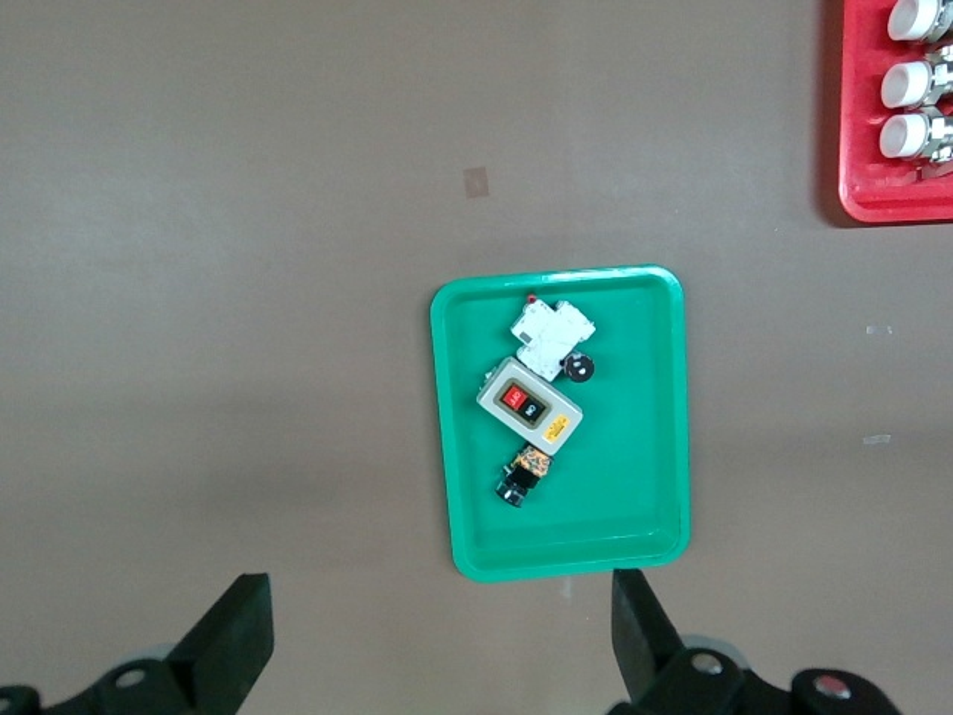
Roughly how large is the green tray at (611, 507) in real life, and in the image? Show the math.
Physical span ~ 33.2 cm
Edge pixels: (554, 273), (577, 573)
Span in the image = sqrt((577 - 554)**2 + (573 - 273)**2) = 301 px
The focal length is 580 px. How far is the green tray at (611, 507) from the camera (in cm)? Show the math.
Distance = focal length * physical span / span in the image = 580 * 33.2 / 301 = 64.0 cm
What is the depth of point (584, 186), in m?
0.61
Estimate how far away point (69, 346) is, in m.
0.61
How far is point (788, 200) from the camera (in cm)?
61.7
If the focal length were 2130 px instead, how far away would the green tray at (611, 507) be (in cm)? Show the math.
Distance = focal length * physical span / span in the image = 2130 * 33.2 / 301 = 234.9 cm
